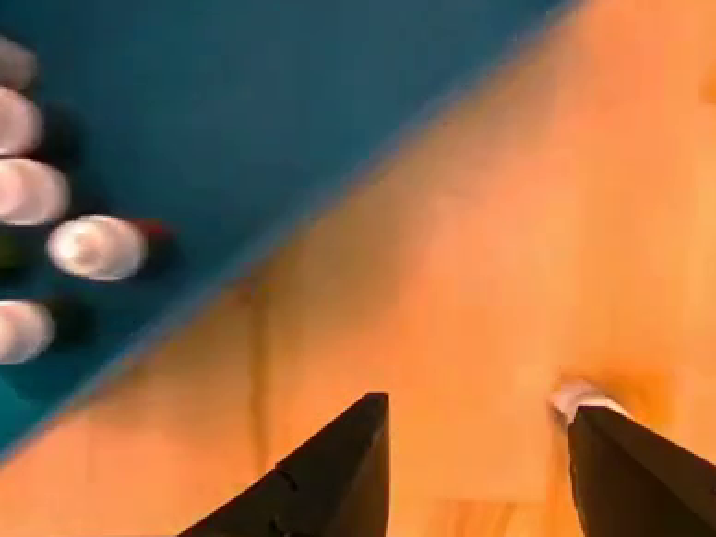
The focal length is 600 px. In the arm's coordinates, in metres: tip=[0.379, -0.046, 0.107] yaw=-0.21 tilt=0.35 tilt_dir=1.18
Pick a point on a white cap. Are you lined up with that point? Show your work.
White cap: at (11, 190)
Where the gripper would land: (446, 373)
Offset right in the image ≈ -0.115 m
Offset up in the image ≈ 0.052 m
Image right, in the arm's axes = (cos(yaw), sin(yaw)) = (cos(-0.21), sin(-0.21)) = (0.978, -0.208)
Image up, in the arm's axes = (-sin(yaw), cos(yaw)) = (0.208, 0.978)
Move = offset right × image right + offset up × image up = -0.115 × (0.978, -0.208) + 0.052 × (0.208, 0.978) = (-0.102, 0.075) m
Target = tip + move = (0.379, -0.046) + (-0.102, 0.075) = (0.277, 0.029) m
Distance to move = √((-0.102)² + 0.075²) = 0.127 m
Lined up (within 0.02 m)? 0.127 ≥ 0.02, so no
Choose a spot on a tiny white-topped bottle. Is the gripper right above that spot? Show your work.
Tiny white-topped bottle: at (4, 333)
Where the gripper would land: (446, 373)
Offset right in the image ≈ -0.119 m
Offset up in the image ≈ 0.016 m
Image right, in the arm's axes = (cos(yaw), sin(yaw)) = (cos(-0.21), sin(-0.21)) = (0.978, -0.208)
Image up, in the arm's axes = (-sin(yaw), cos(yaw)) = (0.208, 0.978)
Move = offset right × image right + offset up × image up = -0.119 × (0.978, -0.208) + 0.016 × (0.208, 0.978) = (-0.113, 0.040) m
Target = tip + move = (0.379, -0.046) + (-0.113, 0.040) = (0.266, -0.006) m
Distance to move = √((-0.113)² + 0.040²) = 0.120 m
Lined up (within 0.02 m)? 0.120 ≥ 0.02, so no
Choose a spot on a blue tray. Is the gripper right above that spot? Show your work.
Blue tray: at (240, 85)
Where the gripper would land: (446, 373)
Offset right in the image ≈ -0.066 m
Offset up in the image ≈ 0.093 m
Image right, in the arm's axes = (cos(yaw), sin(yaw)) = (cos(-0.21), sin(-0.21)) = (0.978, -0.208)
Image up, in the arm's axes = (-sin(yaw), cos(yaw)) = (0.208, 0.978)
Move = offset right × image right + offset up × image up = -0.066 × (0.978, -0.208) + 0.093 × (0.208, 0.978) = (-0.045, 0.105) m
Target = tip + move = (0.379, -0.046) + (-0.045, 0.105) = (0.334, 0.059) m
Distance to move = √((-0.045)² + 0.105²) = 0.114 m
Lined up (within 0.02 m)? 0.114 ≥ 0.02, so no
